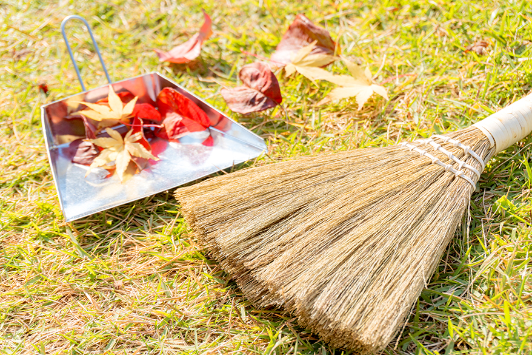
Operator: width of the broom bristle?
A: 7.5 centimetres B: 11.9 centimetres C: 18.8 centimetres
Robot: C: 18.8 centimetres
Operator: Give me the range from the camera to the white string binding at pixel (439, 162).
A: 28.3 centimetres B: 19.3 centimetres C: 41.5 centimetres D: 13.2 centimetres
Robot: C: 41.5 centimetres
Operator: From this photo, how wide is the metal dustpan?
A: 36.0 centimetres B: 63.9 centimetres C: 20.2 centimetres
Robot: C: 20.2 centimetres
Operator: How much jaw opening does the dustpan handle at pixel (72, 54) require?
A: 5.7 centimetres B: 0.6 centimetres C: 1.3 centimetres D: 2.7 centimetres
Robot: D: 2.7 centimetres
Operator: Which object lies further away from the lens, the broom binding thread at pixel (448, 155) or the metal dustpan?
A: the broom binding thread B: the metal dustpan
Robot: B: the metal dustpan
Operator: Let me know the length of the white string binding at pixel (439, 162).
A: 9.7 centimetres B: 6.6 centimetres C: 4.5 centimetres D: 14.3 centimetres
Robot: B: 6.6 centimetres
